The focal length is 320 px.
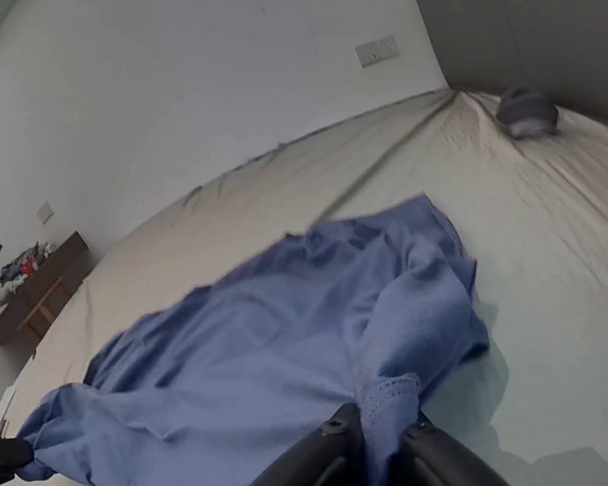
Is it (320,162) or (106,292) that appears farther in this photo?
(106,292)

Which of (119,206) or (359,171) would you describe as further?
(119,206)

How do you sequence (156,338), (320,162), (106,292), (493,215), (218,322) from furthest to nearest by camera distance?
(106,292), (320,162), (156,338), (218,322), (493,215)

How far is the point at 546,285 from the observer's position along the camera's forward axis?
207mm

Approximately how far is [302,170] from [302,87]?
67.4 centimetres

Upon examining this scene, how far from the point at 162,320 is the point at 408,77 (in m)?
1.346

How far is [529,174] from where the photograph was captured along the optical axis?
35.2 cm

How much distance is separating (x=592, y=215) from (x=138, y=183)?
1.877 m

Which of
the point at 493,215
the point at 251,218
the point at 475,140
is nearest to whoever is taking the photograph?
the point at 493,215

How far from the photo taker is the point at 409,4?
1084mm

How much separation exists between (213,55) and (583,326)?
62.82 inches

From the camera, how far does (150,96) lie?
1.399 meters

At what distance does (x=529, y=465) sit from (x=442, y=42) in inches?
52.94

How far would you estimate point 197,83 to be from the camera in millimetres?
1362

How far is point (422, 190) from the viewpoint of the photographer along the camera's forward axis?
45.2 cm

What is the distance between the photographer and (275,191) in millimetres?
825

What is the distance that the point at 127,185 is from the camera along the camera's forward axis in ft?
5.376

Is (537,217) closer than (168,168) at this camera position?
Yes

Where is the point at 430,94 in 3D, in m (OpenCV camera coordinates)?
(0.496, -0.641, 1.173)

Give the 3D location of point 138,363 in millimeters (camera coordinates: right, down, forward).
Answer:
(-244, 161, 401)

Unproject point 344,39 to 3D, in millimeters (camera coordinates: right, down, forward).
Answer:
(127, -889, 1214)

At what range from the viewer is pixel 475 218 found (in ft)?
1.088

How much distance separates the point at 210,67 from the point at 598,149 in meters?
1.490
